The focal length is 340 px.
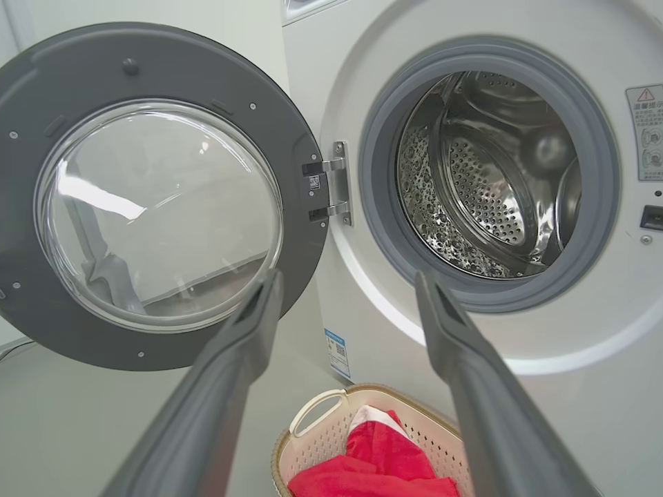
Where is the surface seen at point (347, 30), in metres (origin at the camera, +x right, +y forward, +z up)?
(0.017, 0.400, 0.259)

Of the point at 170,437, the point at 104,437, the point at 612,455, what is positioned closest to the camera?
the point at 170,437

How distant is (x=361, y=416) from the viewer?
54.4cm

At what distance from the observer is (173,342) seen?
46.4 cm

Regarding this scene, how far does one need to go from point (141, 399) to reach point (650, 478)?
0.877m

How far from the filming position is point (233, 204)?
0.430 metres

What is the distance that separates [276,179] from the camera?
446 millimetres

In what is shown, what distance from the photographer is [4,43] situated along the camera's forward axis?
0.667 m

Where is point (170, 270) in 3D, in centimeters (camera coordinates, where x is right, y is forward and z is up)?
(-20.2, 42.7, -2.8)

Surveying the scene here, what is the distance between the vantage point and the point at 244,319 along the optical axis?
0.279 ft

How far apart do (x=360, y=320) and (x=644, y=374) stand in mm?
385

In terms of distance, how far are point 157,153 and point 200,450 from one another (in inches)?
15.33

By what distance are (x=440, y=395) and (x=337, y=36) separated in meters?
0.521

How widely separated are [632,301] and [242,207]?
1.396 feet

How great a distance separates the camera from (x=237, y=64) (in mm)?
366

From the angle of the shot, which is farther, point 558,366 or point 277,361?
point 277,361

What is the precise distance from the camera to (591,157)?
28.5 centimetres

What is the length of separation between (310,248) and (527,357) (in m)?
0.322

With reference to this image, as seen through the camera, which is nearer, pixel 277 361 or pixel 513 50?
pixel 513 50

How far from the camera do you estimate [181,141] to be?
1.249 ft

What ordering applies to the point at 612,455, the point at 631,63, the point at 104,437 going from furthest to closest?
the point at 104,437, the point at 612,455, the point at 631,63

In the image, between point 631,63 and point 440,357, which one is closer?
point 440,357

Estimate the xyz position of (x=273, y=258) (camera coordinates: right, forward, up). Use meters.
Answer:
(-0.083, 0.485, -0.014)
